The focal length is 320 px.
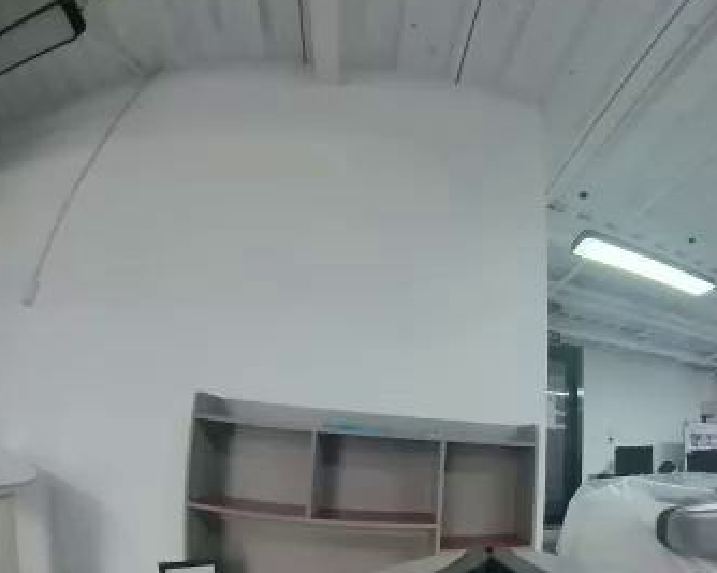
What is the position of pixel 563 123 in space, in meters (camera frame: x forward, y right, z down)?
(1.567, 1.032, -0.989)

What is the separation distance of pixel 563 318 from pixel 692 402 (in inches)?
104.86

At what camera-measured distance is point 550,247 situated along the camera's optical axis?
249.3cm

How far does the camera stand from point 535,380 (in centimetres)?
88.7

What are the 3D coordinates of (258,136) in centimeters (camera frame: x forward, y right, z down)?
(142.9, -43.0, -62.3)

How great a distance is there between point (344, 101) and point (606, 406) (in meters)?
4.046

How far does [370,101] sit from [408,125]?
0.768 ft

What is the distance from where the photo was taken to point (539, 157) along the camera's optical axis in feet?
4.440

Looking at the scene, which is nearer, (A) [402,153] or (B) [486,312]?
(B) [486,312]

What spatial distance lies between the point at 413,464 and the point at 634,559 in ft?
2.616

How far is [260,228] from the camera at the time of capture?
1202 millimetres

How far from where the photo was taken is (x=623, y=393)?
9.882 ft

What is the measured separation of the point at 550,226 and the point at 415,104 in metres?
1.481

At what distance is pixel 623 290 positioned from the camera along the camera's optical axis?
266.1cm

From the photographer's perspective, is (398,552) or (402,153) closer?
(398,552)

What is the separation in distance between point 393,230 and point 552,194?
5.005ft

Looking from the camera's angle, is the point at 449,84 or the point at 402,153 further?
the point at 449,84

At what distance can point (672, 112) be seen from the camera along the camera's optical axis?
118.7 centimetres

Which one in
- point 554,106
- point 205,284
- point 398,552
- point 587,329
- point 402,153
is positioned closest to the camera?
point 398,552

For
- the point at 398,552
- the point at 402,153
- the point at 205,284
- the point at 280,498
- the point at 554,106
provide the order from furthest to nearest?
the point at 554,106
the point at 402,153
the point at 205,284
the point at 280,498
the point at 398,552

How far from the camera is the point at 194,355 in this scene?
1.015m

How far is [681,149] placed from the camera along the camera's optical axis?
4.292 ft

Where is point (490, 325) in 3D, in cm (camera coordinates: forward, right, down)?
(98.4, 41.6, 11.3)
